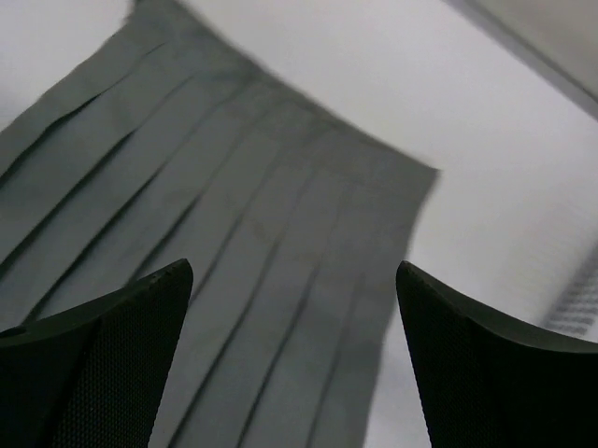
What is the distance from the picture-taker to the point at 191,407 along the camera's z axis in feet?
1.165

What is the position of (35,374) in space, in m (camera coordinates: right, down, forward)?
(-0.048, 0.027, 0.064)

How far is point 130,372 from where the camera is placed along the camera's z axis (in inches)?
3.85

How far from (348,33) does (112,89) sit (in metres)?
0.248

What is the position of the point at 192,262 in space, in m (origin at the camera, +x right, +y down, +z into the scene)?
(-0.114, 0.041, 0.361)

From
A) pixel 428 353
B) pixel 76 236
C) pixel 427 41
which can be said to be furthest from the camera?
pixel 427 41

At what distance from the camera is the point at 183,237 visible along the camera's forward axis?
1.186ft

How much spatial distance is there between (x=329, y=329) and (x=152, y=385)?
10.67 inches

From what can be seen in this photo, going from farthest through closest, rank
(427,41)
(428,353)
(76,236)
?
(427,41), (76,236), (428,353)

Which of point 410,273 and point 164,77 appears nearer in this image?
point 410,273

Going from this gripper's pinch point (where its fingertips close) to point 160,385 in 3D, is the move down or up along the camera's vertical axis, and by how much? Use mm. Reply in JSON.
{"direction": "down", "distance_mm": 35}

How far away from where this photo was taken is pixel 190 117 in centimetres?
36.9

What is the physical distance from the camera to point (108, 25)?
1.210ft

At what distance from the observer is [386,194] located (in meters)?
0.378

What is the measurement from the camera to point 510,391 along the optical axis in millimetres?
65

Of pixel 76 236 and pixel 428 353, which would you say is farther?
pixel 76 236

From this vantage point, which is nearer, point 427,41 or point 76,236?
point 76,236

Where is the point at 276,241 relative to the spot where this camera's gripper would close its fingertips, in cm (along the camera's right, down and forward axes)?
(-2.5, 0.1, 21.9)

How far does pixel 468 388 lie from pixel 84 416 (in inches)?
3.33

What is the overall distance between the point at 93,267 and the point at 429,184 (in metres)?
0.346

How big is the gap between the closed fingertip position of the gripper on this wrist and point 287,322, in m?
0.231

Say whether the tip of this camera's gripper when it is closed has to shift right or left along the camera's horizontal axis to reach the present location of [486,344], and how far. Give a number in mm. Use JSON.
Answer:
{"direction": "right", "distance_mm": 42}

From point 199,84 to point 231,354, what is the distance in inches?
10.74

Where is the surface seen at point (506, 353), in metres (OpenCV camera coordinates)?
(0.036, 0.024, 0.066)

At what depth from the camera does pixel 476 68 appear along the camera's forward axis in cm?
39.0

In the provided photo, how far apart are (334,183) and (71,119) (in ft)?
0.883

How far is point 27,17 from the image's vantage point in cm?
36.4
